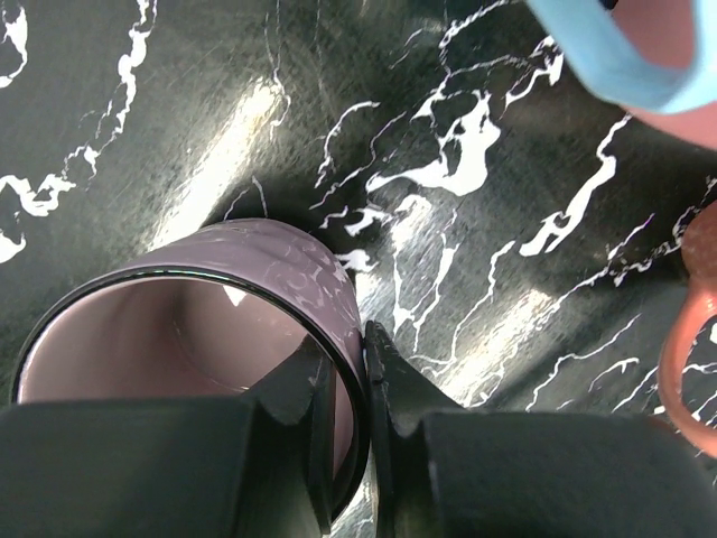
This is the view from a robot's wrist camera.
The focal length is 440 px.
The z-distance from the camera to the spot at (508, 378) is 22 centimeters.
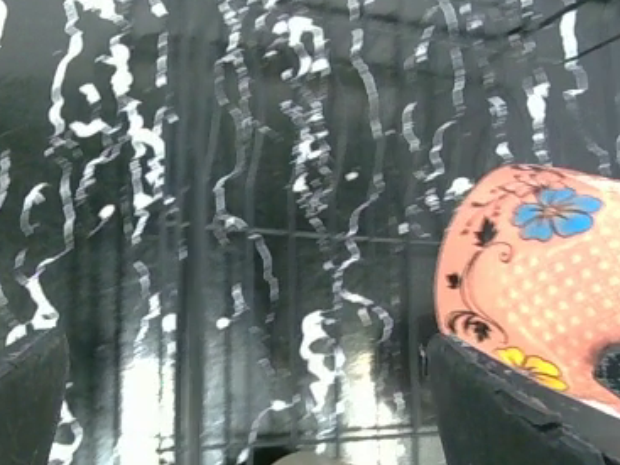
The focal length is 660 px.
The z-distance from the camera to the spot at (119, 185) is 36 centimeters.
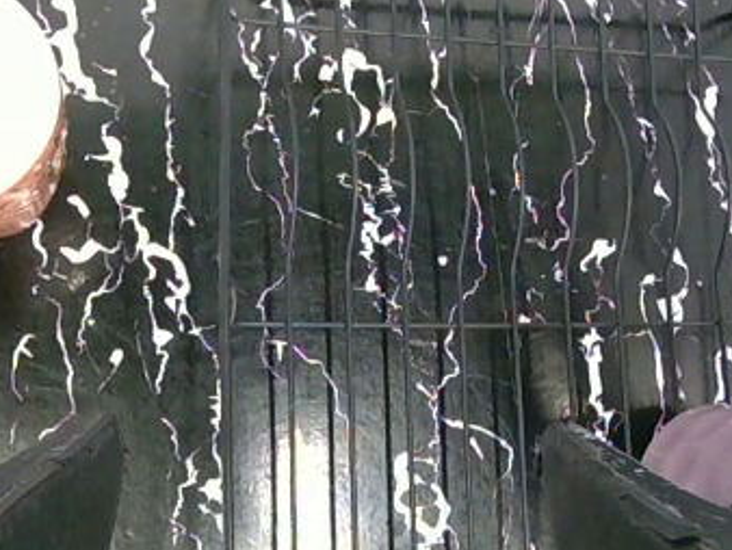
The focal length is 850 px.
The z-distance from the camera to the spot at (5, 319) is 35 centimeters.
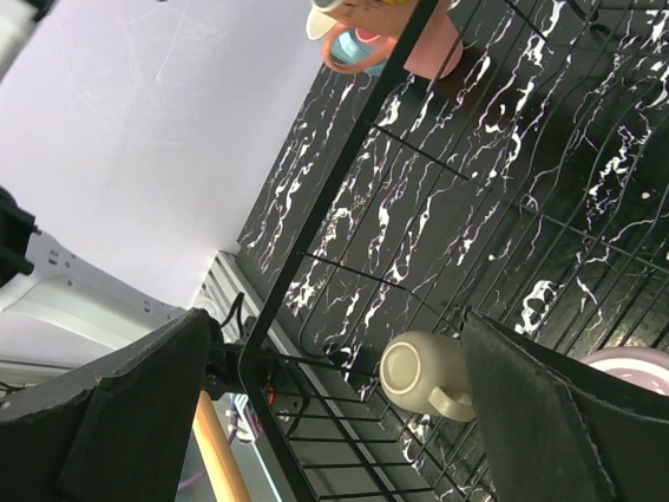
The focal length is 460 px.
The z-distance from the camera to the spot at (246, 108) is 77 centimeters.
